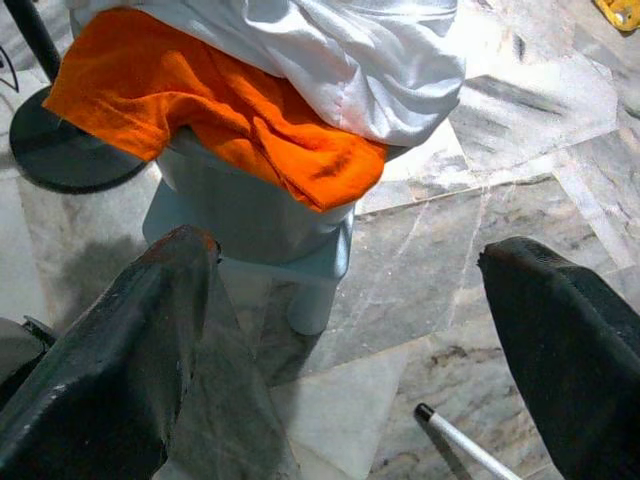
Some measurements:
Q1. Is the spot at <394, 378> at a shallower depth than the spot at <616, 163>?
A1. Yes.

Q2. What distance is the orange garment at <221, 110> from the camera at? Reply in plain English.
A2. I'd say 10.2 in.

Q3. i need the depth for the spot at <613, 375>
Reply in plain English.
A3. 2.3 in, roughly.

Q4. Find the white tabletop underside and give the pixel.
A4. I don't see the white tabletop underside anywhere in the frame.

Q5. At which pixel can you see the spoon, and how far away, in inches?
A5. I can't answer that: there isn't a spoon in the photo.

